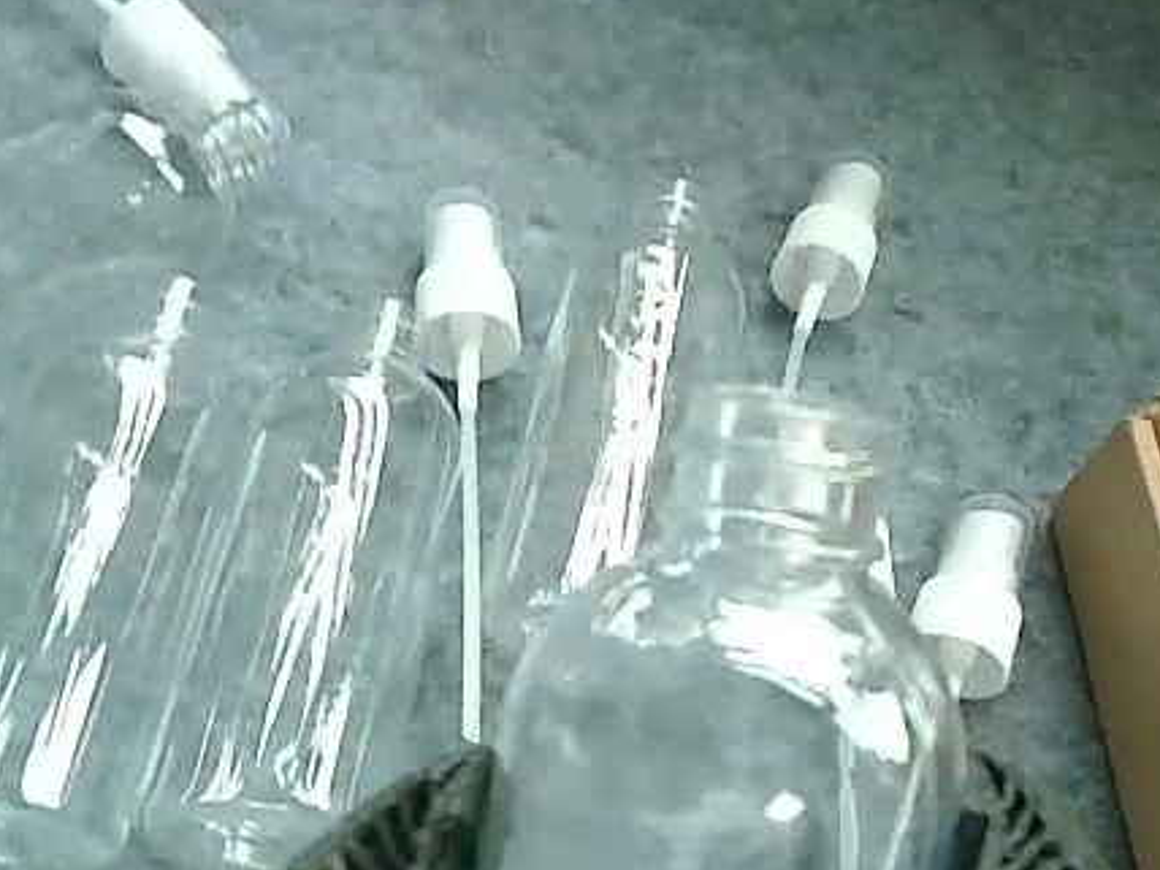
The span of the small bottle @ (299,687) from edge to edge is 4cm.
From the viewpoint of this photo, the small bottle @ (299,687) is 24cm away.
